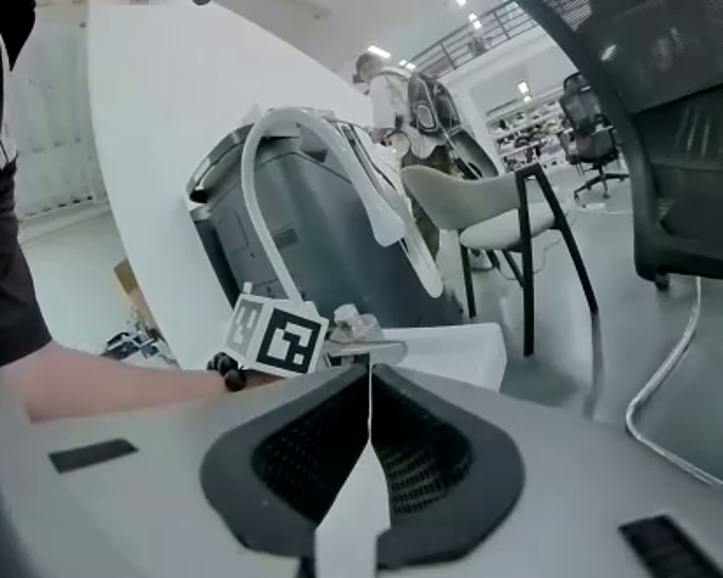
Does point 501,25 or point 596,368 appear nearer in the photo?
point 596,368

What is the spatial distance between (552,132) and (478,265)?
4.35 metres

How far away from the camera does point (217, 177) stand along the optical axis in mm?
730

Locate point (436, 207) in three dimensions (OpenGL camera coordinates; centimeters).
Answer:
(25.8, 27.4, -85.2)

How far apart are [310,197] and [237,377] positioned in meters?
0.53

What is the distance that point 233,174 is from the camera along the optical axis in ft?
2.29

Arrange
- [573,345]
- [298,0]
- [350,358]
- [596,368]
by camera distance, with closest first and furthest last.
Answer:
[350,358]
[596,368]
[573,345]
[298,0]

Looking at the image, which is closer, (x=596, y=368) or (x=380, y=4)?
(x=596, y=368)

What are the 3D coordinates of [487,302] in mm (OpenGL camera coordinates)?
(669, -84, -1342)

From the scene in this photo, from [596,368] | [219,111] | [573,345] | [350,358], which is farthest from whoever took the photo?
[219,111]

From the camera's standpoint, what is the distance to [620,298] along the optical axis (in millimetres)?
796

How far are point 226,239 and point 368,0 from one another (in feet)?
21.19

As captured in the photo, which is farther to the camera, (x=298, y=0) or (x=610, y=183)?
(x=298, y=0)

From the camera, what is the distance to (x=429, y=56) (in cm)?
418.0

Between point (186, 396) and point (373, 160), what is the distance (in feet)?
3.04

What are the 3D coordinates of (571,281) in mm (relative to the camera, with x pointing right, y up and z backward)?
(1015, 4, -1085)

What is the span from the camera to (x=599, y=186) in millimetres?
1972

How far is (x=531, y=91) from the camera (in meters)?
3.80

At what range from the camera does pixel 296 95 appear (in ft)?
7.18

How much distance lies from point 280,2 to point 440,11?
11.164 ft

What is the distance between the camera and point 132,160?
2.259ft

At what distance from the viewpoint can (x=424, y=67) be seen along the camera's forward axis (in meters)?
4.38

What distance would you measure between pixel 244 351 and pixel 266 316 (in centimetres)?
3.8
